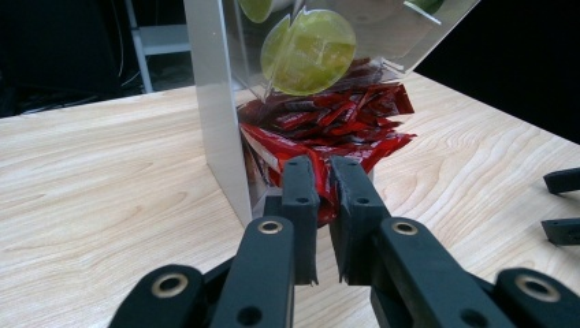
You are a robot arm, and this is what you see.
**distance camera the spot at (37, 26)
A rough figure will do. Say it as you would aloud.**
One hundred thirty centimetres

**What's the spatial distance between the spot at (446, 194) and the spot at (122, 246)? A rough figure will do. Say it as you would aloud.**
Thirty-two centimetres

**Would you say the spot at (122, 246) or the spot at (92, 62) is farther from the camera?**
The spot at (92, 62)

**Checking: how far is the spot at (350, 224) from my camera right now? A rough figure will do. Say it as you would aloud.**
Eight centimetres

